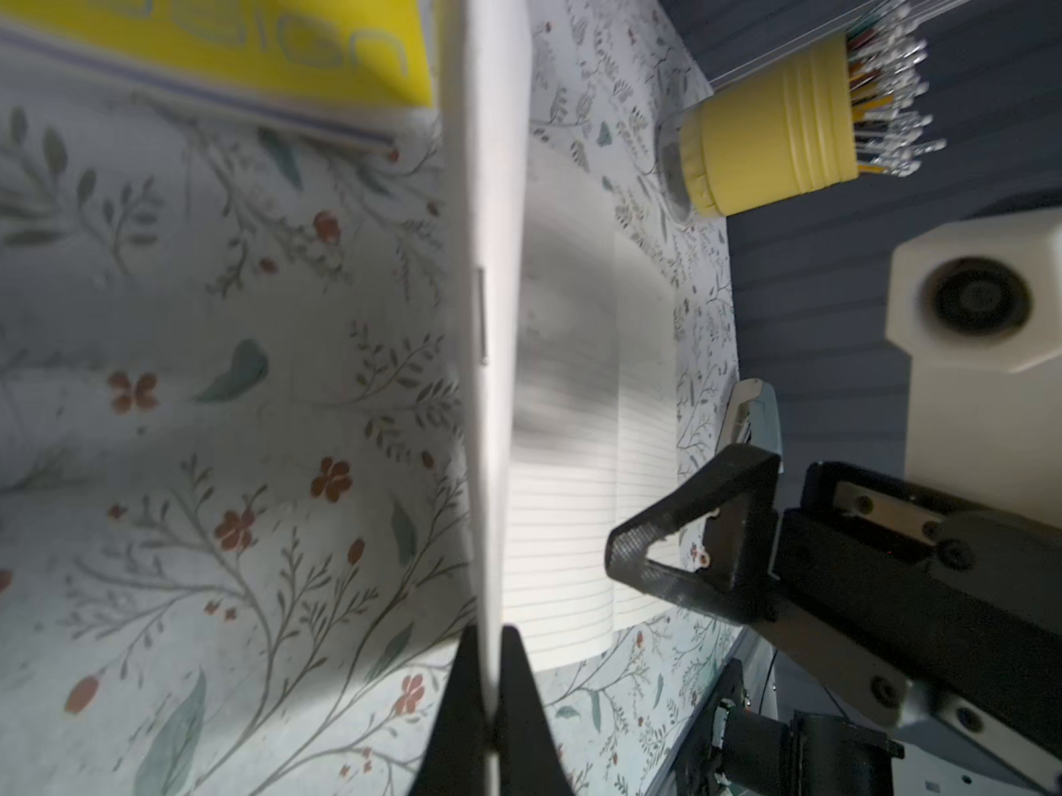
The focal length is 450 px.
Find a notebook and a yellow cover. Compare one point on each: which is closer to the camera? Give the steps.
Notebook: at (581, 261), depth ≈ 31.5 cm
Yellow cover: at (328, 51), depth ≈ 15.1 cm
Compare the depths: 15.1 < 31.5
Answer: yellow cover
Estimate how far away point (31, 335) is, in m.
0.11
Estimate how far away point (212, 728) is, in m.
0.14
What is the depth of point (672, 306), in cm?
46.0
